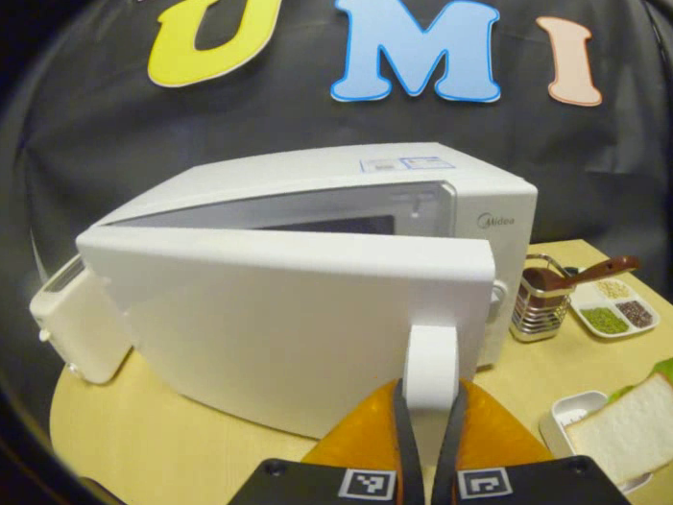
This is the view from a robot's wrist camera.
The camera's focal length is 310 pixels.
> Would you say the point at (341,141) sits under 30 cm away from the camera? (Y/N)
N
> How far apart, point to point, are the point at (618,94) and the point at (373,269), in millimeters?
870 mm
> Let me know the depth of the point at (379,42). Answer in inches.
18.4 in
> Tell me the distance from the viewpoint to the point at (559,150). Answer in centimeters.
52.0 cm
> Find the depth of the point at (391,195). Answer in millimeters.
240 mm
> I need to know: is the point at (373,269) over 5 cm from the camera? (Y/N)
Y
